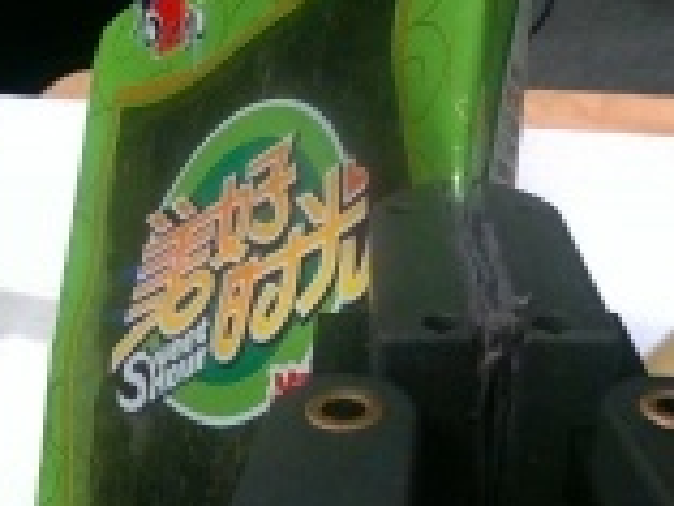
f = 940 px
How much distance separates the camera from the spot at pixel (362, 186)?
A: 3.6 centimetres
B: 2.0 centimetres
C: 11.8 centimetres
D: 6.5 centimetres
C
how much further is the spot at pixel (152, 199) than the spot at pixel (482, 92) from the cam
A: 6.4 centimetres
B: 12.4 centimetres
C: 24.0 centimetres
A
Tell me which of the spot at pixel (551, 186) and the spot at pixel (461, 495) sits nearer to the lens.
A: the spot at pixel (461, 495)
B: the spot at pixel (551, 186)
A
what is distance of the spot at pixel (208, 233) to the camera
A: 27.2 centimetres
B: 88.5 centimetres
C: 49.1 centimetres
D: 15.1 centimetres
D
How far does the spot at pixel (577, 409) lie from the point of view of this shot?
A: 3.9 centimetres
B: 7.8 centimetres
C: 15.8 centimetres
B
